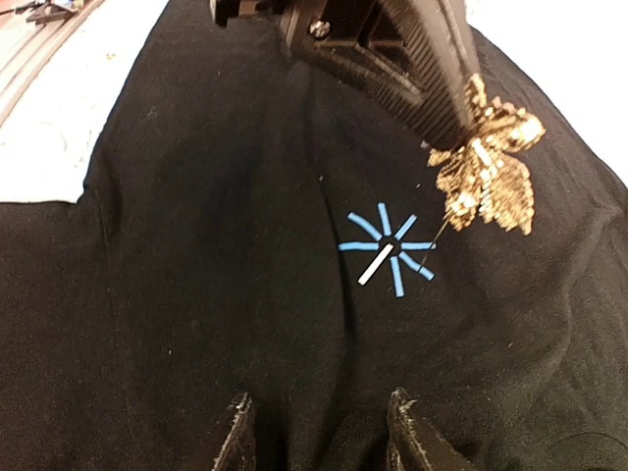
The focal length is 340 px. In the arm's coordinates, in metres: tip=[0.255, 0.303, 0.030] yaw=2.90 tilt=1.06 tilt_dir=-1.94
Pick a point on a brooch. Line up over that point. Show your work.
Brooch: pixel (486, 172)
Where the gripper would land: (307, 410)
Gap right in the image ≈ 0.034 m
Gap up in the image ≈ 0.047 m
Image right, in the arm's axes = (cos(yaw), sin(yaw)) = (cos(2.90), sin(2.90)) = (-0.971, 0.239)
Image up, in the arm's axes = (-sin(yaw), cos(yaw)) = (-0.239, -0.971)
Move = gap right × image right + gap up × image up = 0.034 × (-0.971, 0.239) + 0.047 × (-0.239, -0.971) = (-0.044, -0.038) m
Goal = tip + move = (0.255, 0.303) + (-0.044, -0.038) = (0.211, 0.265) m
Length of the move = √((-0.044)² + (-0.038)²) = 0.058 m
Lined up to begin with (within 0.02 m)? 0.058 ≥ 0.02, so no
